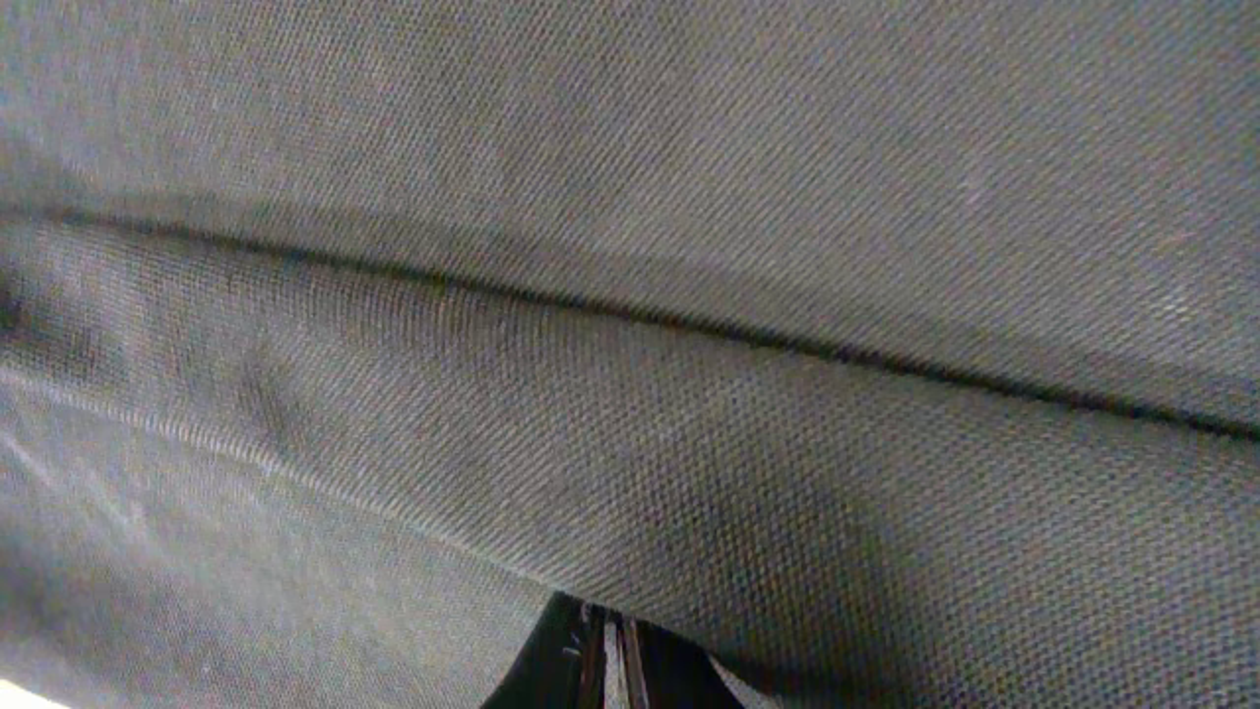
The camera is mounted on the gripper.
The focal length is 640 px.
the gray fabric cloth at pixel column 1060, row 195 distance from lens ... 7 centimetres
